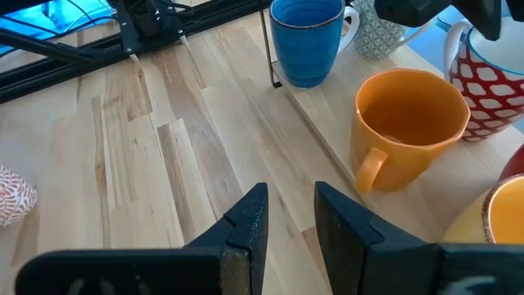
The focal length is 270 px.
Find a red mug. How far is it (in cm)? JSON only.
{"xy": [483, 61], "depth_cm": 22.0}
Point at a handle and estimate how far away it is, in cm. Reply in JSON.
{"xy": [375, 158], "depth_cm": 20.9}
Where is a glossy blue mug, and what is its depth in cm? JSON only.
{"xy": [309, 41], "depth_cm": 29.7}
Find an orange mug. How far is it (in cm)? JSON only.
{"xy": [412, 110], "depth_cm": 26.2}
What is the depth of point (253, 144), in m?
0.39
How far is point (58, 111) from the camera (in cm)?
48.4
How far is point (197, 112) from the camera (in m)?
0.44
